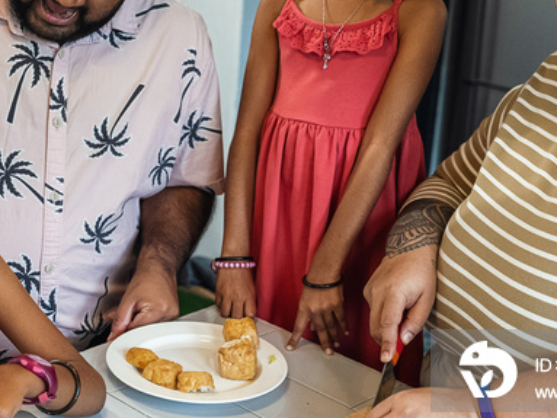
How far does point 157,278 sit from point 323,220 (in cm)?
39

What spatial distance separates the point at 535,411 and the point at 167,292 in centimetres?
71

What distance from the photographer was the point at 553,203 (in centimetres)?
140

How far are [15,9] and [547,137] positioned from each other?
919mm

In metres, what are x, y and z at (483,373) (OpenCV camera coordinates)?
(0.28, 0.23, 1.40)

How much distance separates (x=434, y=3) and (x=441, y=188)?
42 centimetres

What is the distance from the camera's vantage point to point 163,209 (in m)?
1.92

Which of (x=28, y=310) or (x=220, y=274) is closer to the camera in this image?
(x=28, y=310)

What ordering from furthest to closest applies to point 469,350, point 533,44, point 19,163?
point 533,44 > point 19,163 > point 469,350

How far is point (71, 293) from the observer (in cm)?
180

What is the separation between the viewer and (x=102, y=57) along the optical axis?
1.79 m

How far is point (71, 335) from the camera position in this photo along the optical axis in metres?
1.83

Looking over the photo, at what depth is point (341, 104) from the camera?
1.92m

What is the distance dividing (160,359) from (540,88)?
2.39 feet

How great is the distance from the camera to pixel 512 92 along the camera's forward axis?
1.64 metres

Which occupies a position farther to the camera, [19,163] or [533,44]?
[533,44]

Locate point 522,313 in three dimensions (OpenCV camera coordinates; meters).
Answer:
(0.33, 0.14, 1.37)

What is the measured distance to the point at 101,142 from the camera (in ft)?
5.82

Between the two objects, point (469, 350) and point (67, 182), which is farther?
point (67, 182)

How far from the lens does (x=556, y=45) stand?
4.04 m

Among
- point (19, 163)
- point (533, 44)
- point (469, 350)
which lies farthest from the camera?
point (533, 44)

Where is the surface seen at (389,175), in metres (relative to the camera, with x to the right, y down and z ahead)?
(0.22, -0.07, 1.93)

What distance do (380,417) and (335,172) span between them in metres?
0.79
